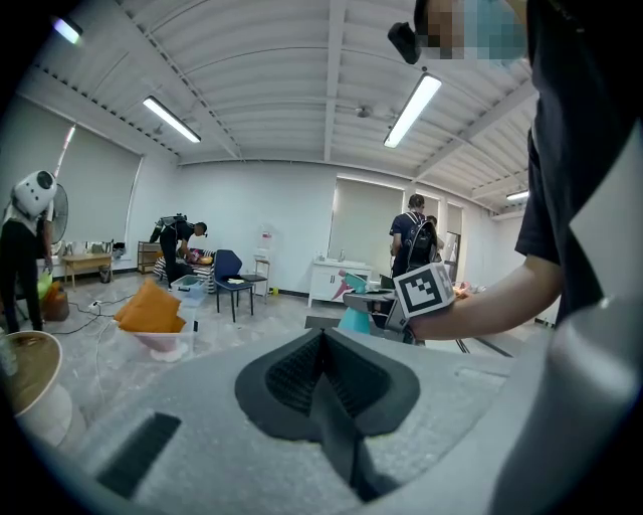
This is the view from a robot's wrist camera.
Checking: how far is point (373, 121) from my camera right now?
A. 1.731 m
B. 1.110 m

A

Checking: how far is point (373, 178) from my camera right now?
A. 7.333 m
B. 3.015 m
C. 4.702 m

B

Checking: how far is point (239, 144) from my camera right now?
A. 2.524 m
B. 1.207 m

A

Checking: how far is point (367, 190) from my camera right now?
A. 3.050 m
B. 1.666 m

A

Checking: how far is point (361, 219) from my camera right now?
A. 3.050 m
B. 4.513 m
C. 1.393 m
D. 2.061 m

A

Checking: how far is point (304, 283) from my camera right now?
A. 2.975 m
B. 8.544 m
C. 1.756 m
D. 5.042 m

A

